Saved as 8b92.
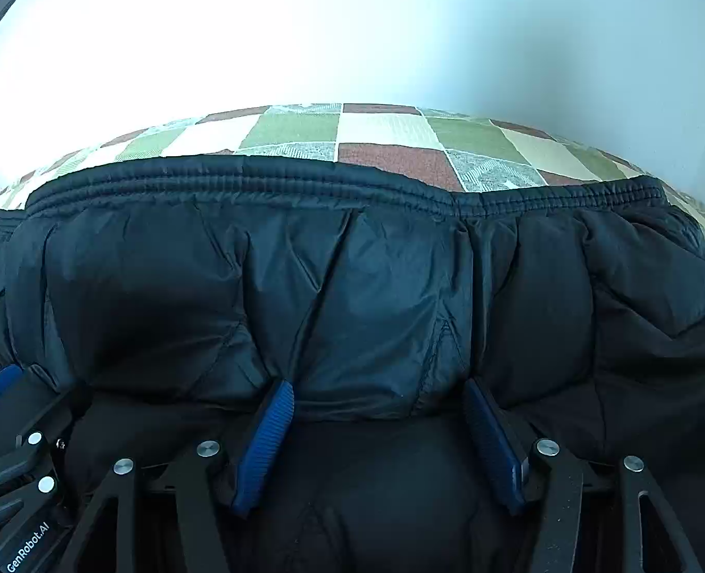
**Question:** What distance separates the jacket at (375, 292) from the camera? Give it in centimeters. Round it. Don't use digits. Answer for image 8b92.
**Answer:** eleven centimetres

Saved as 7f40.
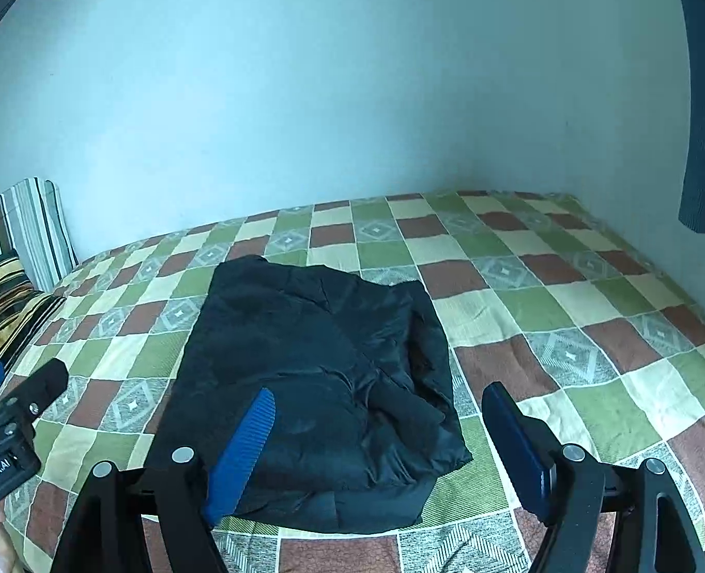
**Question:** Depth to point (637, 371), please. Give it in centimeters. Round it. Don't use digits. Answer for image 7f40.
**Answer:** twenty-six centimetres

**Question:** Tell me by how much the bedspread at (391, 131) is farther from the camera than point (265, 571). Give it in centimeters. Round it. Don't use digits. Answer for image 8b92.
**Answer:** twenty-five centimetres

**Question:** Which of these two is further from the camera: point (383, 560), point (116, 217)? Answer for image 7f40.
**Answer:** point (116, 217)

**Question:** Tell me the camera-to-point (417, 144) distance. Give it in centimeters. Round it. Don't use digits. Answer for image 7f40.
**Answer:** eighty-one centimetres

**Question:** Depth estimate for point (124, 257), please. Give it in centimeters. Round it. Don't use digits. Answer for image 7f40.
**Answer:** eighty-three centimetres

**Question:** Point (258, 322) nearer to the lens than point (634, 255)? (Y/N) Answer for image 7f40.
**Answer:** Y

